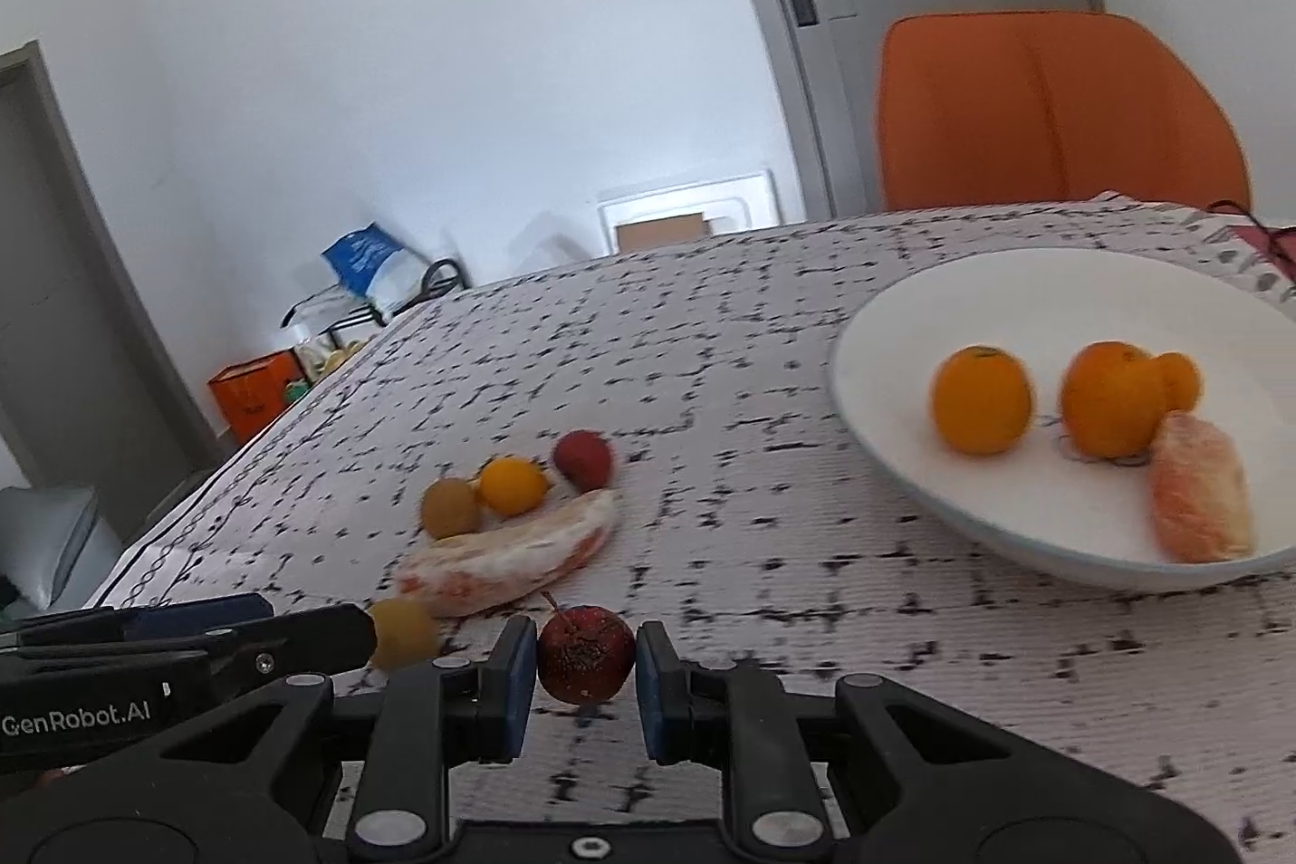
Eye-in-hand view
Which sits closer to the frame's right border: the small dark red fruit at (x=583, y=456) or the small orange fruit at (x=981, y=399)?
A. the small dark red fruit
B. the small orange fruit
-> B
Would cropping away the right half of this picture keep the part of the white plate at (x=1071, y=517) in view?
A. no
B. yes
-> A
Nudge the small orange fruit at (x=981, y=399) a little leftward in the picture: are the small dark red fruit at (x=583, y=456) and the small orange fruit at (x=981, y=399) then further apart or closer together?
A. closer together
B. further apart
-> A
